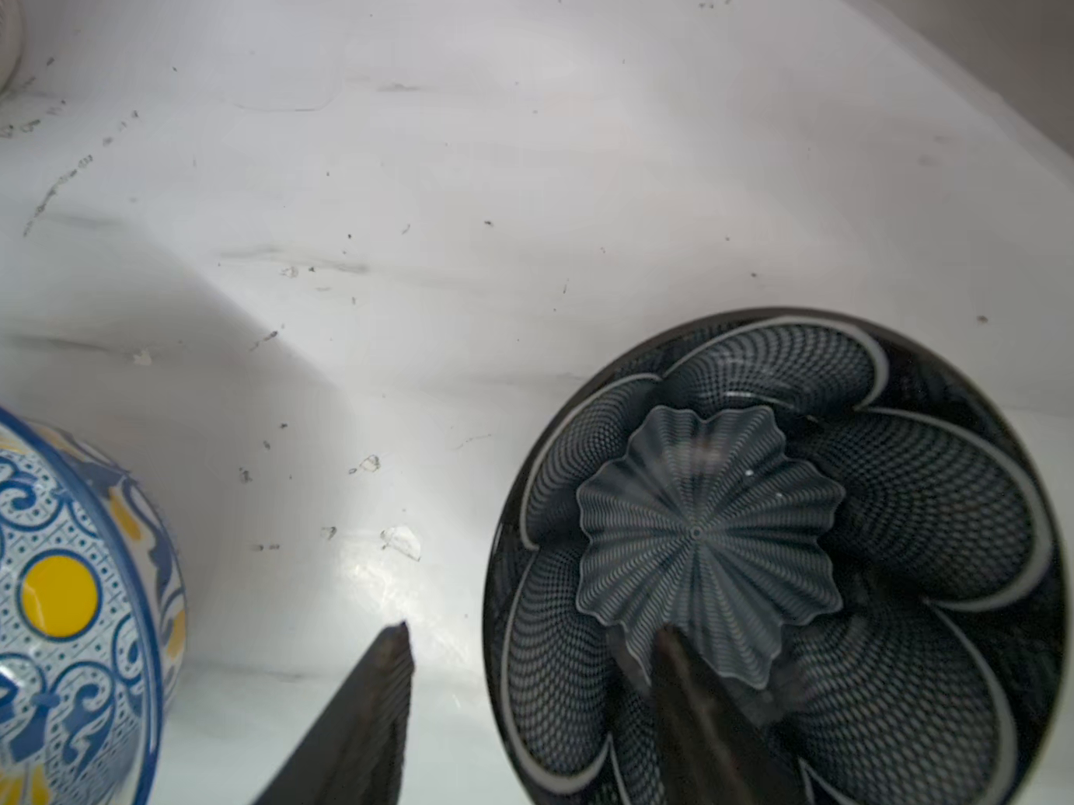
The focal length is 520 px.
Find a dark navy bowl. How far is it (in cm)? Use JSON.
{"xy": [775, 532], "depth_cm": 14.8}
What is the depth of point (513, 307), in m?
0.157
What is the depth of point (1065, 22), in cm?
9.9
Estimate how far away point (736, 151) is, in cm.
15.6
